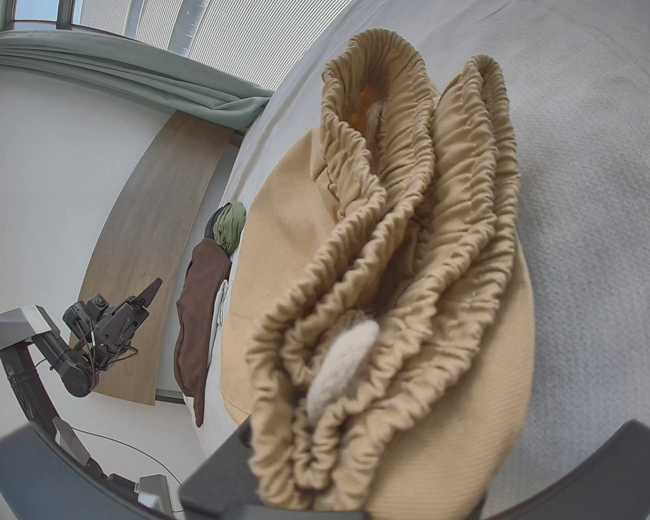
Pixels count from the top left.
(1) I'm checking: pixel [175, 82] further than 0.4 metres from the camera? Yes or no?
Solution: Yes
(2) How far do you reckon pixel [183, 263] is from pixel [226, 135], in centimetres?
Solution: 82.0 centimetres
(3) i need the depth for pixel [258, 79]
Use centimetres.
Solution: 94.7 centimetres
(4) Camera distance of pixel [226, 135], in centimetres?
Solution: 114.6 centimetres
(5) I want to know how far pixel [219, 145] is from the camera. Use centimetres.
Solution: 110.9 centimetres
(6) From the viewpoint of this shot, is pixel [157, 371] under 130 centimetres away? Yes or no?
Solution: Yes
